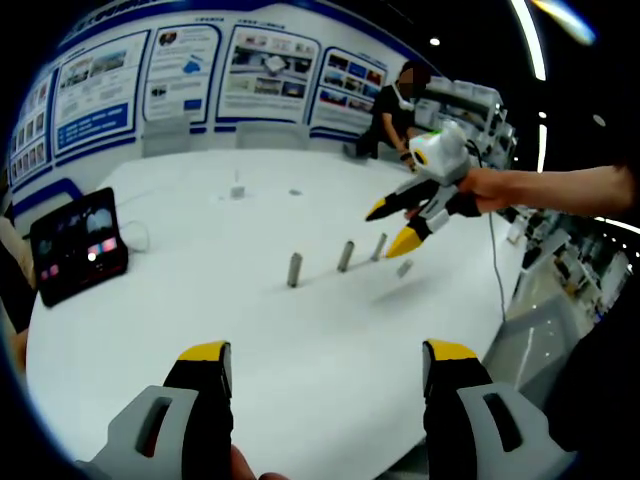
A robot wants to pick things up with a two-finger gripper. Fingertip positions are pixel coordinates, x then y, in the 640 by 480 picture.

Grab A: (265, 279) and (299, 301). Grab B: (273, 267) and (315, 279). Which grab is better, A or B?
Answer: B

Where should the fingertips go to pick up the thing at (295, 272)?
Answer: [[275, 267], [313, 277]]

